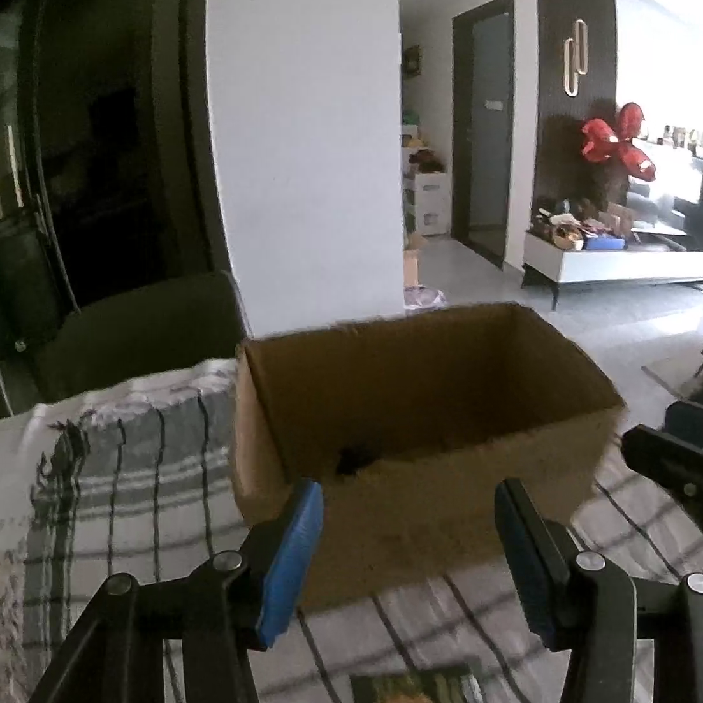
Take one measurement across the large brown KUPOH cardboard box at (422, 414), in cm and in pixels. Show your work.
Actual span ≈ 19.3 cm
Opposite edges: (406, 318), (449, 569)
Span in the image = √((449 - 406)² + (569 - 318)²) = 255 px
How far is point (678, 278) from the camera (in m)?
2.442
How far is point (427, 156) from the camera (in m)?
3.148
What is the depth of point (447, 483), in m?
0.197
